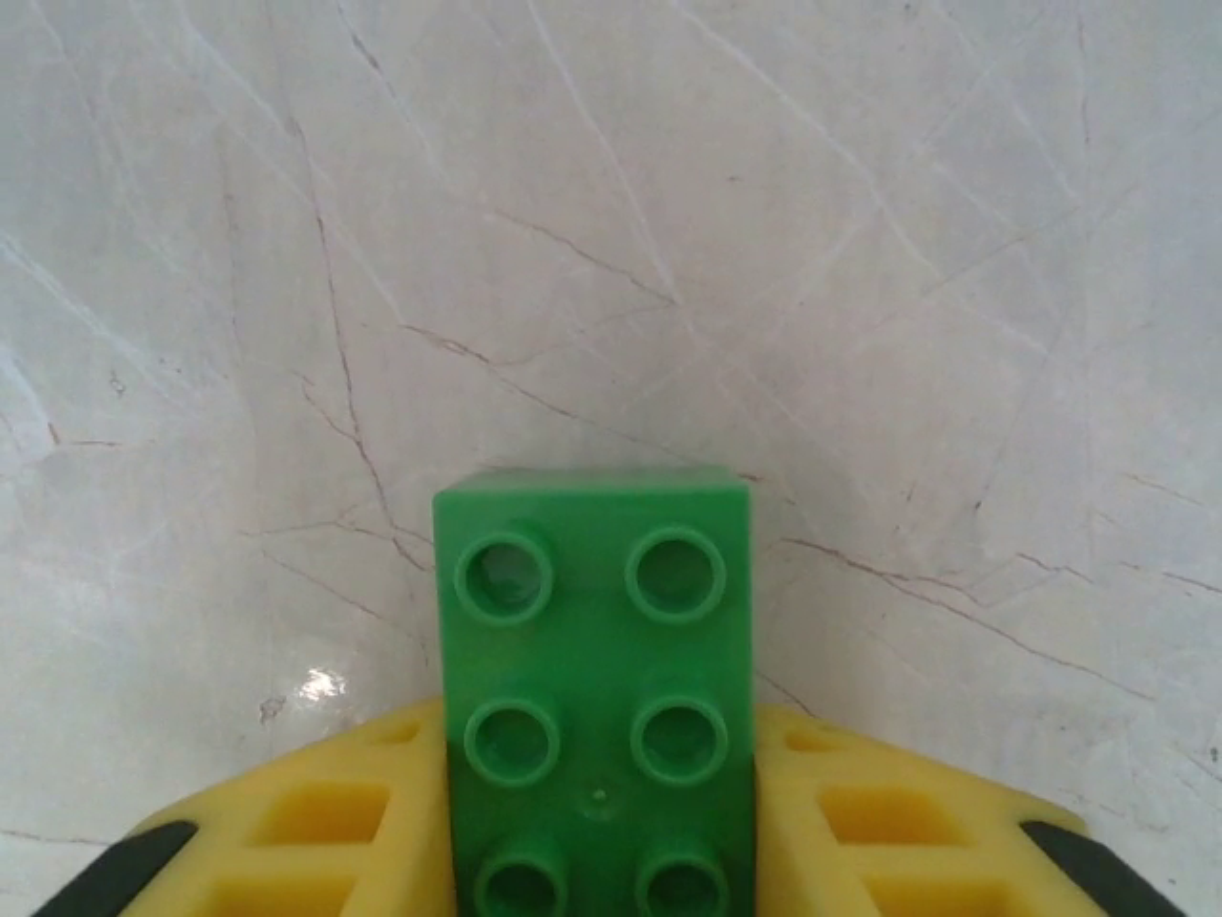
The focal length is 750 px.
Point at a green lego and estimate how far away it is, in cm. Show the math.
Location: (596, 587)
Edge pixels: (445, 697), (750, 691)
Apparent span = sqrt((750 - 445)**2 + (697 - 691)**2) = 305 px
Real span ~ 3.0 cm
Depth = focal length * real span / apparent span = 750 * 3.0 / 305 = 7.4 cm
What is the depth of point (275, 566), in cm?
9.5
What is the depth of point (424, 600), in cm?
9.5
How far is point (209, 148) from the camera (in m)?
0.091
